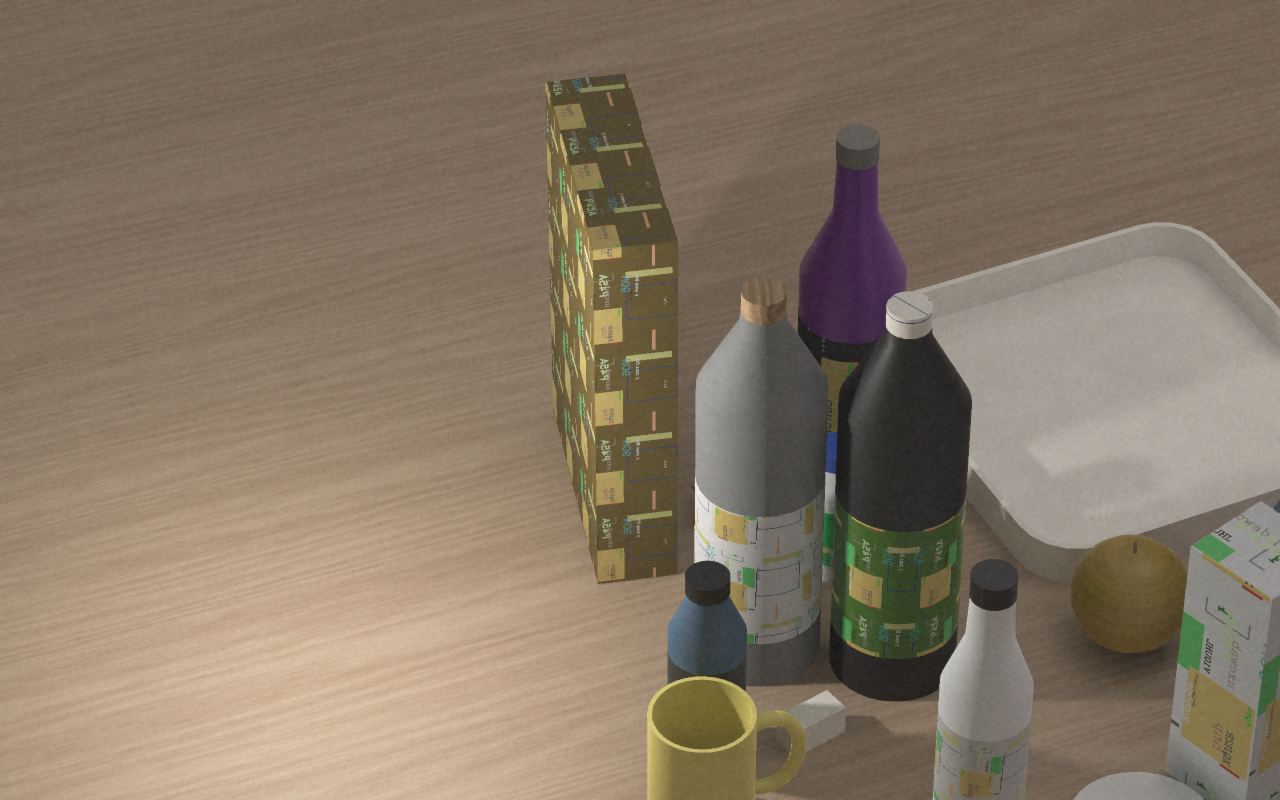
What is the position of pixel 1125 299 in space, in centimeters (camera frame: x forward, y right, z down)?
(303.7, 37.6, -7.8)

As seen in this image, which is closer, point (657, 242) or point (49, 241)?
point (657, 242)

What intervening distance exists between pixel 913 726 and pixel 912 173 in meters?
0.643

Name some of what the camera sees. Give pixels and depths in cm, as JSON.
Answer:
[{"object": "bottle", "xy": [765, 481], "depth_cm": 258.8}]

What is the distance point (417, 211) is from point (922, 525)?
27.28 inches

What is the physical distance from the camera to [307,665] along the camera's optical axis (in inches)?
107.28

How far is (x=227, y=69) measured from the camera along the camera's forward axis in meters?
3.291

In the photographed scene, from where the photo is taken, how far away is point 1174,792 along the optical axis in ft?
8.595

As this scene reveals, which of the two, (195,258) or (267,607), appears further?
(195,258)

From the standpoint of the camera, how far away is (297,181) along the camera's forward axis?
3.167 meters

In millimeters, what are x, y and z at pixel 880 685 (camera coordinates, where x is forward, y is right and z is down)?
(2686, 165, 196)

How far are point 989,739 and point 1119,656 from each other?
259 millimetres

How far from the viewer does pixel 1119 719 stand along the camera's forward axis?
2.680 meters

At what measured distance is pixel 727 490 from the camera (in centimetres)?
260.2

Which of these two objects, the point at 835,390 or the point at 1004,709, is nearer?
the point at 1004,709

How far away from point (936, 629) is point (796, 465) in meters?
0.167

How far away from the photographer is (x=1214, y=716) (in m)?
2.571

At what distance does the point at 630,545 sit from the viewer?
2.770m
